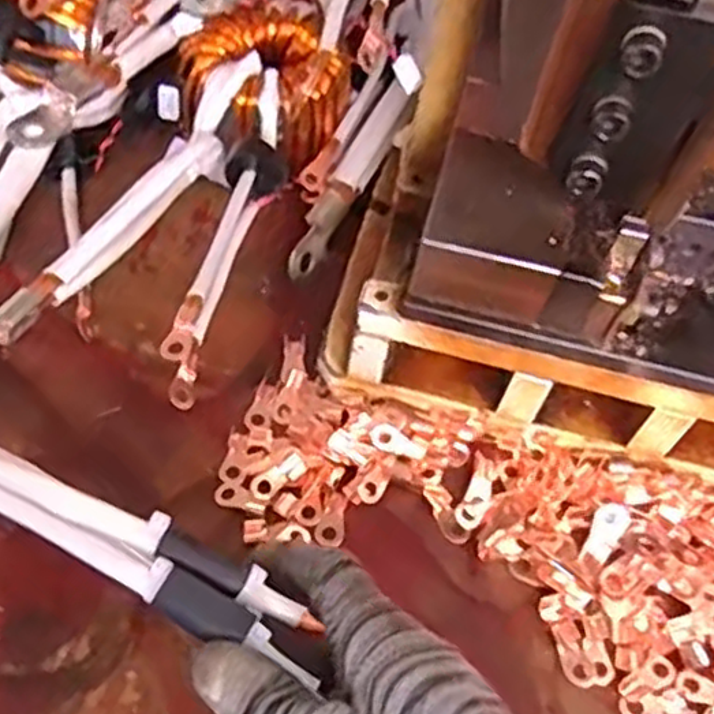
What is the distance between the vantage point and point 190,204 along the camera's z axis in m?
0.437

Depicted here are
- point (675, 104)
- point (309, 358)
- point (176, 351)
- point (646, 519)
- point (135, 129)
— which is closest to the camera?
point (675, 104)

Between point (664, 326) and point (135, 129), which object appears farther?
point (135, 129)

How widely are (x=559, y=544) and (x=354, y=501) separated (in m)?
0.085

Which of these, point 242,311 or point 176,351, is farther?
point 242,311

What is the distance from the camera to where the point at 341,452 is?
363 millimetres

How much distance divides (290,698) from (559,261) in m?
0.175

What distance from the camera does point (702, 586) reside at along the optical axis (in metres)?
0.346

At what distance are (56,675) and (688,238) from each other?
0.288 m

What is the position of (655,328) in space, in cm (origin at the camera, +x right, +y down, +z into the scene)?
(11.1, -0.9, 33.8)

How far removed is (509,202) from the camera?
1.074 ft

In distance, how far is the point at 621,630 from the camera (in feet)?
1.102

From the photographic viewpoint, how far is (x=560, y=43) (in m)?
0.246

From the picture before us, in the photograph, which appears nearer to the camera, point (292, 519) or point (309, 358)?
point (292, 519)

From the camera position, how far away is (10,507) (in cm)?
27.8

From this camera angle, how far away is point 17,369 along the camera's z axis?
0.376 m

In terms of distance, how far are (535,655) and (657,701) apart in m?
0.046

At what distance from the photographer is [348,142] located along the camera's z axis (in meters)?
0.445

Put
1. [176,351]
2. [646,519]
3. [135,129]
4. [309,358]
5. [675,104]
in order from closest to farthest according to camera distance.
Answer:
1. [675,104]
2. [176,351]
3. [646,519]
4. [309,358]
5. [135,129]

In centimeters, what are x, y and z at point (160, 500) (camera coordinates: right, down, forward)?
(-8.3, 6.0, 34.7)

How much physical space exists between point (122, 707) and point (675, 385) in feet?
0.784

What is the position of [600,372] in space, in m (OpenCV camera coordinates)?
(0.092, 0.007, 0.341)

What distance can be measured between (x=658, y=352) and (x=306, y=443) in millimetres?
143
